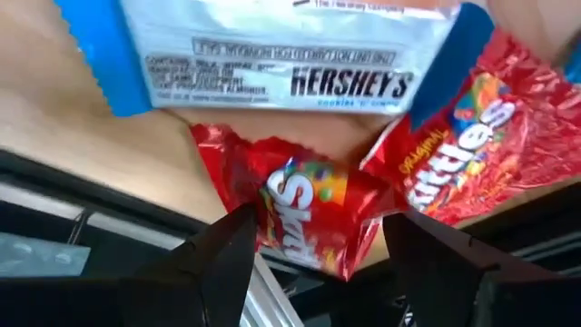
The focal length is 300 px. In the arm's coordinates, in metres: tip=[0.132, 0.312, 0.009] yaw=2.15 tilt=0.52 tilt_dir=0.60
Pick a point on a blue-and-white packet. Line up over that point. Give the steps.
Blue-and-white packet: pixel (290, 63)
Going straight down, the gripper lands at: (324, 213)
Gap right in the image ≈ -0.011 m
Gap up in the image ≈ 0.058 m
Image right, in the arm's axes = (cos(yaw), sin(yaw)) = (cos(2.15), sin(2.15)) = (-0.547, 0.837)
Image up, in the arm's axes = (-sin(yaw), cos(yaw)) = (-0.837, -0.547)
Move = gap right · image right + gap up · image up = -0.011 · (-0.547, 0.837) + 0.058 · (-0.837, -0.547) = (-0.043, -0.041) m
Goal = tip + move = (0.132, 0.312) + (-0.043, -0.041) = (0.089, 0.271) m
Length of the move = √((-0.043)² + (-0.041)²) = 0.059 m
Lined up before moving (within 0.02 m)? 0.059 ≥ 0.02, so no
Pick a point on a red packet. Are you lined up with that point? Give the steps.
Red packet: pixel (309, 213)
Going straight down, the gripper lands at: (324, 213)
Gap right in the image ≈ -0.006 m
Gap up in the image ≈ 0.013 m
Image right, in the arm's axes = (cos(yaw), sin(yaw)) = (cos(2.15), sin(2.15)) = (-0.547, 0.837)
Image up, in the arm's axes = (-sin(yaw), cos(yaw)) = (-0.837, -0.547)
Move = gap right · image right + gap up · image up = -0.006 · (-0.547, 0.837) + 0.013 · (-0.837, -0.547) = (-0.008, -0.012) m
Goal = tip + move = (0.132, 0.312) + (-0.008, -0.012) = (0.124, 0.300) m
Length of the move = √((-0.008)² + (-0.012)²) = 0.014 m
Lined up (within 0.02 m)? 0.014 < 0.02, so yes
